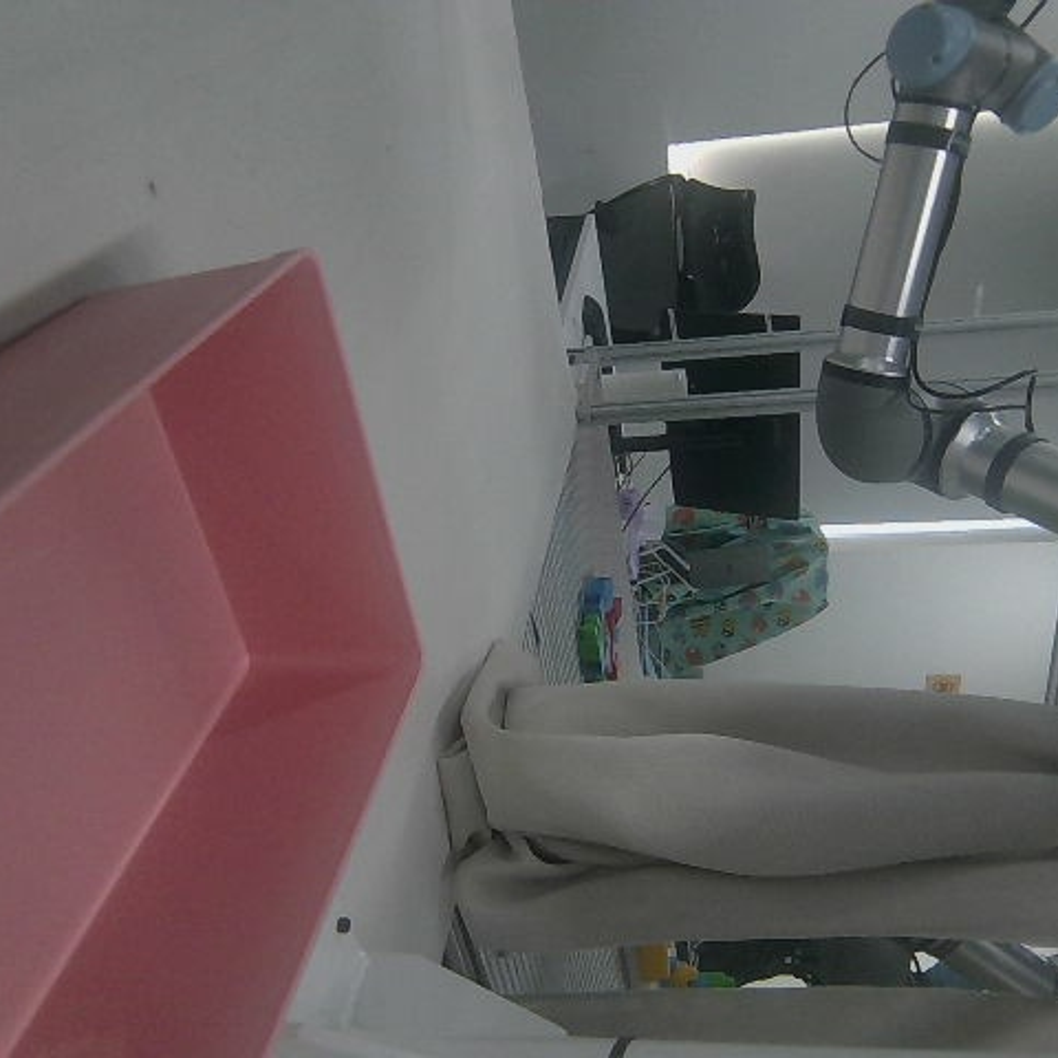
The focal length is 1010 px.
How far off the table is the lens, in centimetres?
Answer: It's 29.0cm up.
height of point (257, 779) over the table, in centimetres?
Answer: It's 4.2cm up.
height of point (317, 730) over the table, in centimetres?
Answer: Its height is 6.0cm.
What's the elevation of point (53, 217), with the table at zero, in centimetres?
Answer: Its height is 0.0cm.
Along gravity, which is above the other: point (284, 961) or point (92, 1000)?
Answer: It's point (284, 961).
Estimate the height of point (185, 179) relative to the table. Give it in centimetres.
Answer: It's 0.0cm up.
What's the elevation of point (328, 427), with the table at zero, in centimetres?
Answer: It's 8.7cm up.
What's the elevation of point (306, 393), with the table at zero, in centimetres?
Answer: It's 8.1cm up.
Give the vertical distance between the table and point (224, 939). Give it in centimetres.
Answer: Its height is 6.5cm.
